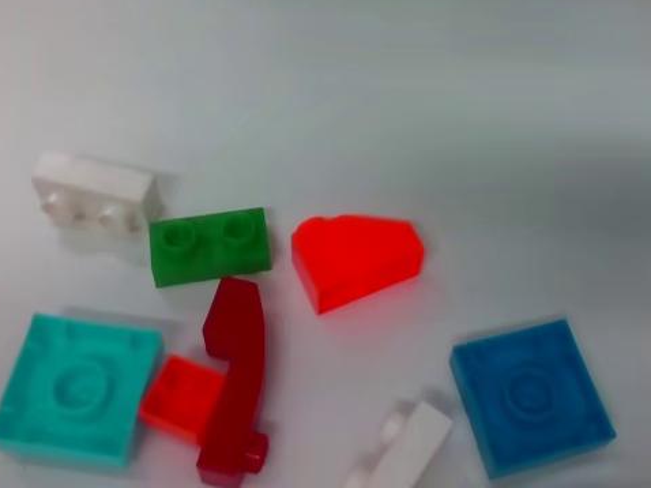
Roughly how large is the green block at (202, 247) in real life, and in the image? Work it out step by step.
Actual span ≈ 3.0 cm
Edges: (152, 255), (268, 237)
Span in the image = √((268 - 152)² + (255 - 237)²) = 117 px
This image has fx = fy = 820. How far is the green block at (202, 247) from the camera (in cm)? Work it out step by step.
Depth = focal length × actual span / span in the image = 820 × 3.0 / 117 = 21.0 cm
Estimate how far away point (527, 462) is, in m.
0.19
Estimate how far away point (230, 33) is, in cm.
27.5
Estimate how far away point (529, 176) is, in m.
0.25
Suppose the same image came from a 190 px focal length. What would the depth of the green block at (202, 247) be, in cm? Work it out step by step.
Depth = focal length × actual span / span in the image = 190 × 3.0 / 117 = 4.9 cm
